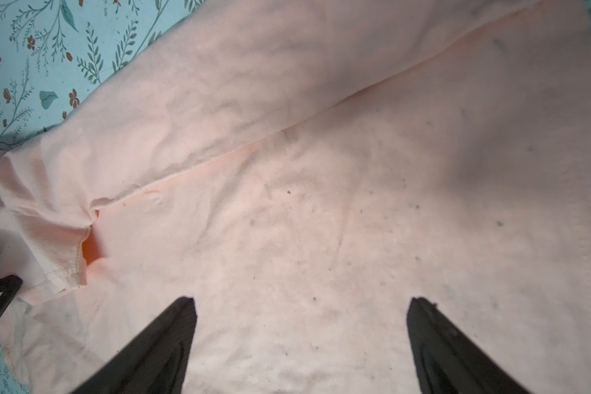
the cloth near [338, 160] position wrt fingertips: Right: 2.4 centimeters, then up: 2.3 centimeters, then forward: 7.7 centimeters.
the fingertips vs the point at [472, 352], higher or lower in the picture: Higher.
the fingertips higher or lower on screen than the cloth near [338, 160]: Lower.
